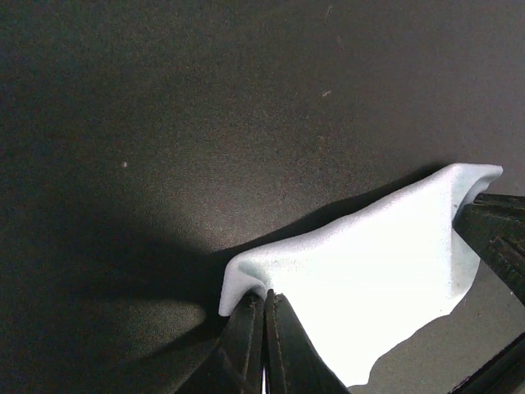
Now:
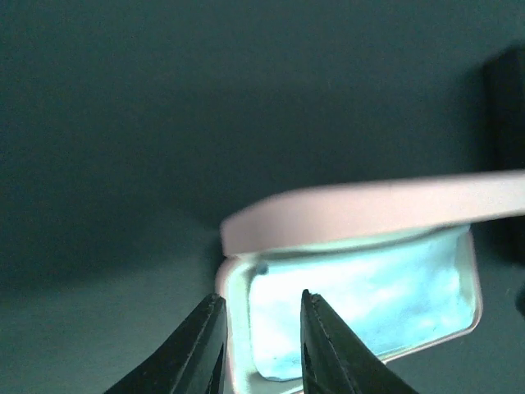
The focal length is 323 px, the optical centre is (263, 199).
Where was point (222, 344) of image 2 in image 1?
on the gripper
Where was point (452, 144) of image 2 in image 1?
out of view
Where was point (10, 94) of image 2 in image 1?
out of view
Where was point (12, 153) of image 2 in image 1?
out of view
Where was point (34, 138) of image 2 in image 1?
out of view
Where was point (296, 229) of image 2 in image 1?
moved
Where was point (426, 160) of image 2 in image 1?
out of view
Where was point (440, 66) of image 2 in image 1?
out of view
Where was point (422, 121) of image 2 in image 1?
out of view
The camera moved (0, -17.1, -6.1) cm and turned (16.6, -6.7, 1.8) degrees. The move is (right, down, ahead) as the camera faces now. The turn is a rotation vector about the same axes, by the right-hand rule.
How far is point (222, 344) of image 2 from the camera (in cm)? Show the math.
Same point in image 1: it moves with the camera, so can't triangulate
Depth ≈ 8.4 cm
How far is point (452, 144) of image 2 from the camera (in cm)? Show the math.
Same point in image 1: out of view, so can't triangulate
Depth ≈ 22.4 cm
